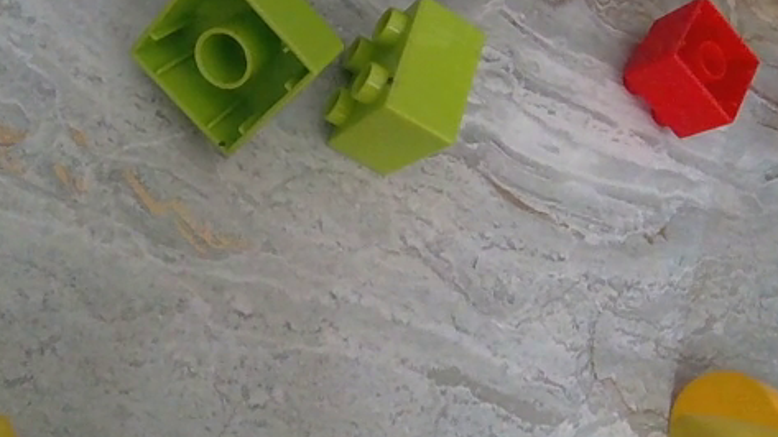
Query: After exchanging the positions of the green lego located at (236, 45) and the red lego located at (693, 68), would the camera see the red lego located at (693, 68) as the more distant of the two?
Result: no
Query: After exchanging the positions of the green lego located at (236, 45) and the red lego located at (693, 68), would the camera see the red lego located at (693, 68) as the nearer of the two?
Result: yes
Query: If the green lego located at (236, 45) is dragged toward the red lego located at (693, 68), which side of the green lego located at (236, 45) leads, left or right?
Result: right
Query: If the photo were rotated 360 degrees, which side would the green lego located at (236, 45) end up on, right or left?
Result: left
